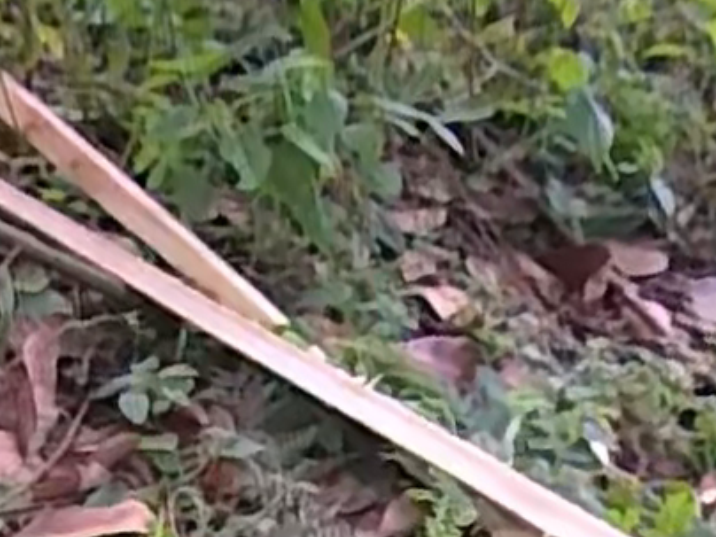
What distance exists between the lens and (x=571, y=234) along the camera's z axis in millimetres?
1433

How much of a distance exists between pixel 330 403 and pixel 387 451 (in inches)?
2.38

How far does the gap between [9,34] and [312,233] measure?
0.573m

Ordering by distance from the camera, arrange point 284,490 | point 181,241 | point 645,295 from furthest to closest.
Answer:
1. point 645,295
2. point 181,241
3. point 284,490

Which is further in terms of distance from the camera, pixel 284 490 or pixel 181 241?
pixel 181 241

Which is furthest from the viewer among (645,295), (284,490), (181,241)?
(645,295)

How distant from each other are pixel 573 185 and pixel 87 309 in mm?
651

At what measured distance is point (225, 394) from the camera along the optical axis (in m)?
0.968

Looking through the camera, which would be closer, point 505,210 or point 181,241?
point 181,241

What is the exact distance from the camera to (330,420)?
944mm

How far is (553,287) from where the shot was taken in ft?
4.295

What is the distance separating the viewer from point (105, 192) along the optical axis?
3.859 feet

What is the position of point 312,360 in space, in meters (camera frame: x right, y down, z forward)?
(-0.035, 0.071, 0.963)

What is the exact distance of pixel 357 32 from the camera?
4.579ft

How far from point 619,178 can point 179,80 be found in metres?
0.564

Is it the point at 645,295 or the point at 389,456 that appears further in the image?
the point at 645,295

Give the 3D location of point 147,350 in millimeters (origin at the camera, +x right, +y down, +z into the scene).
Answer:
(-170, 65, 993)

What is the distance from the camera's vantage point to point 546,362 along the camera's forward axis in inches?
43.35

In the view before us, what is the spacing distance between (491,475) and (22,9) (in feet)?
2.827

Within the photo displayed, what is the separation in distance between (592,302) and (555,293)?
0.129 feet

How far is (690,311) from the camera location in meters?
1.365

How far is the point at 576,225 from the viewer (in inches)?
56.21

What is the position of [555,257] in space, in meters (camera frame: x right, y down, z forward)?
(0.203, -0.009, 1.349)
